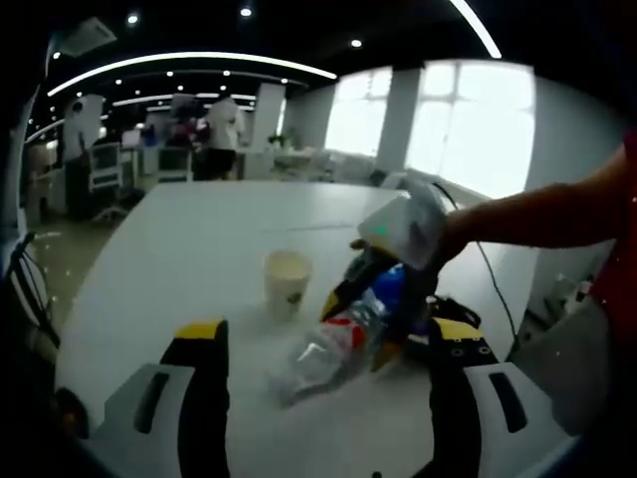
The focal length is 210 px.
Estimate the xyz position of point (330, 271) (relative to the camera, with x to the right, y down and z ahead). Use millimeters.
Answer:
(8, 76, 419)

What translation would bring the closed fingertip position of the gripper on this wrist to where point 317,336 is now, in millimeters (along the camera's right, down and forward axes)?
(-8, 60, 85)

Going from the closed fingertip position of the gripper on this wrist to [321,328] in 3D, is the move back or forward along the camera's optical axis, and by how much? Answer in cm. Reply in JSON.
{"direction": "forward", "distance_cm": 9.5}

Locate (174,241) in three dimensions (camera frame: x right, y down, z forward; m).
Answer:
(-0.354, 0.018, 0.398)

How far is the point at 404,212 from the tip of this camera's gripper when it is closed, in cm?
11.1

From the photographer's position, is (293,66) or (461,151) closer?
(461,151)

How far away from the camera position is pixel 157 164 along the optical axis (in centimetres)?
171.4

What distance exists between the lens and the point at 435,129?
2.346 m

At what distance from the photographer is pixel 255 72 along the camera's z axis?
3775mm

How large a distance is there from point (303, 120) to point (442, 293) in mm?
6048

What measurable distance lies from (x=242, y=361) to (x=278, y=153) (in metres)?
3.300

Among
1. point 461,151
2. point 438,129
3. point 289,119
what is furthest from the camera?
point 289,119

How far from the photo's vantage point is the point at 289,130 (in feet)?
19.377

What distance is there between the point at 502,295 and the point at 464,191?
7.184 feet

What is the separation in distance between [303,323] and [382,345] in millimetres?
124

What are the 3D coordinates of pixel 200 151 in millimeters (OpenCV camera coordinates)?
(-1608, -1037, 2195)

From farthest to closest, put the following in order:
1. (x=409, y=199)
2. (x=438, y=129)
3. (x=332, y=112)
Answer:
(x=332, y=112), (x=438, y=129), (x=409, y=199)

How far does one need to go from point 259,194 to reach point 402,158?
8.719 ft

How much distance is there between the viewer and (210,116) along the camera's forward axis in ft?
6.522

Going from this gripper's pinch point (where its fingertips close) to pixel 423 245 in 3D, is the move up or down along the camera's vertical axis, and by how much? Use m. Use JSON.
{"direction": "up", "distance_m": 0.040}

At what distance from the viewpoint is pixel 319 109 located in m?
4.669

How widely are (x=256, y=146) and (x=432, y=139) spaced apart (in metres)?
4.398

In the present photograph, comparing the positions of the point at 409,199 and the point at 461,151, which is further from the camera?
the point at 461,151

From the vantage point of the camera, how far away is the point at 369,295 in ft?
1.007

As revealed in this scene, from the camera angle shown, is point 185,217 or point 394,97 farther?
point 394,97

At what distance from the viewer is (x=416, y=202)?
0.169 meters

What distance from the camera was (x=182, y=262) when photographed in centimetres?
34.1
